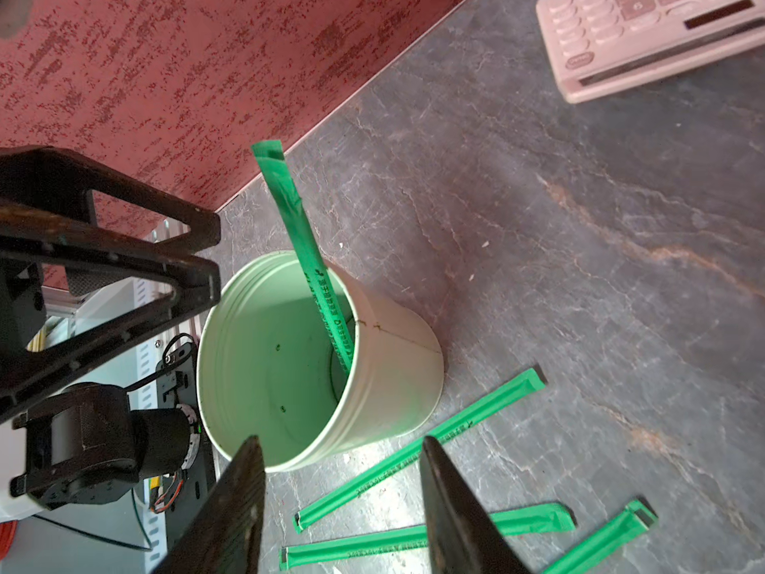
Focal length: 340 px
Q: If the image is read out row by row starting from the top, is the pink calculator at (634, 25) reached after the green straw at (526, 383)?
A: no
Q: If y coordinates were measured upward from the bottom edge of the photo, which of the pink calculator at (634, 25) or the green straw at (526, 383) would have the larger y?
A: the pink calculator
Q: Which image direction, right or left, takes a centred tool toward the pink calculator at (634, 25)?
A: right
